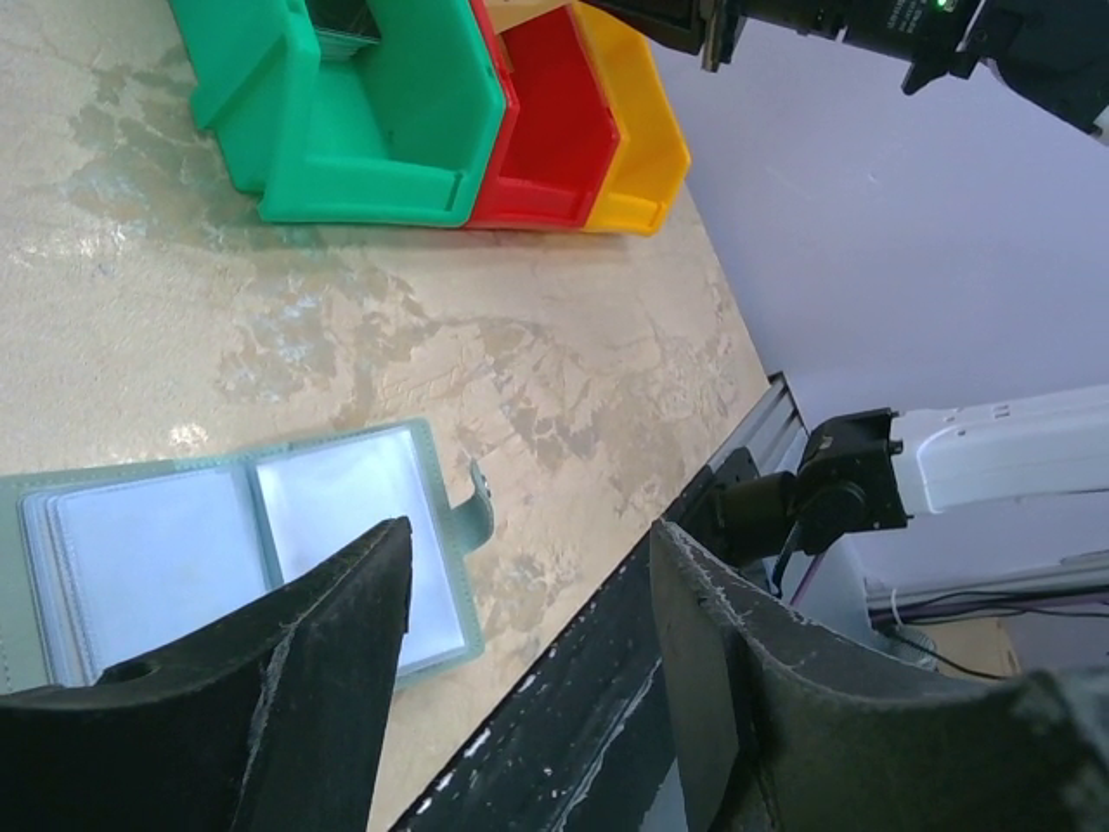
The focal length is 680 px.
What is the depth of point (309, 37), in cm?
24.3
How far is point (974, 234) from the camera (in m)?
0.643
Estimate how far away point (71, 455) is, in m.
0.215
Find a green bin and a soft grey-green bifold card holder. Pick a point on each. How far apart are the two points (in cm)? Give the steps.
Green bin: at (375, 137), depth ≈ 36.7 cm
Soft grey-green bifold card holder: at (125, 559), depth ≈ 20.7 cm
Gap in the image plane ≈ 20.0 cm
Depth gap = 36.7 − 20.7 = 16.0 cm
Distance = √(gap in the image plane² + depth gap²) = √(20.0² + 16.0²) = 25.6 cm
